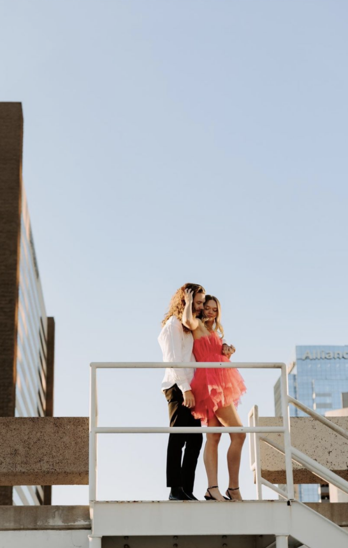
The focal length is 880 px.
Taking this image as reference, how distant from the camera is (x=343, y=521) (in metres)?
7.91

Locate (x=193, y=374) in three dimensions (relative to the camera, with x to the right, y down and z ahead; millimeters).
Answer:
(152, 809, 7031)

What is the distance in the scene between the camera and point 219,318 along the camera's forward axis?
7.27 m

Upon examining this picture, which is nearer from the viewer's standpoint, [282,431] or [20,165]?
[282,431]

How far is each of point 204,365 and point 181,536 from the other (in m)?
1.28

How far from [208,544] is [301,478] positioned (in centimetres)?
336

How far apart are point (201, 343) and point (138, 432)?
1160 millimetres

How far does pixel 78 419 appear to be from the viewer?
916 cm

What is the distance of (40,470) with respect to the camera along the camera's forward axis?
356 inches

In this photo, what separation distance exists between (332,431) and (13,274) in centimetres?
5509

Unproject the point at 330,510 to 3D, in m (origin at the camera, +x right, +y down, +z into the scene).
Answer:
(1.40, 2.12, 7.86)

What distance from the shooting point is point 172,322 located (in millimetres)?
7055

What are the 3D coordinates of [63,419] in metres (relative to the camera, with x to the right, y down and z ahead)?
(-1.16, 1.52, 9.18)

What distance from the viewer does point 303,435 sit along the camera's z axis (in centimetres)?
970

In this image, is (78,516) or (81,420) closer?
(78,516)

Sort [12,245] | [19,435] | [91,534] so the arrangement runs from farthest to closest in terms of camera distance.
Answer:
[12,245] > [19,435] > [91,534]

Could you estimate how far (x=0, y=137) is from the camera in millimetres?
66125

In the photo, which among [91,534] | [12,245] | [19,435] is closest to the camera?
[91,534]

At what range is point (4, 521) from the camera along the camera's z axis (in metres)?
6.70

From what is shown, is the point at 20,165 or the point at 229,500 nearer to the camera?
the point at 229,500

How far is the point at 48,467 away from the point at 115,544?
273 cm

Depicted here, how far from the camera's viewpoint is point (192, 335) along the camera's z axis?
719 cm

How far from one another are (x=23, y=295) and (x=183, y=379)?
74.3 meters
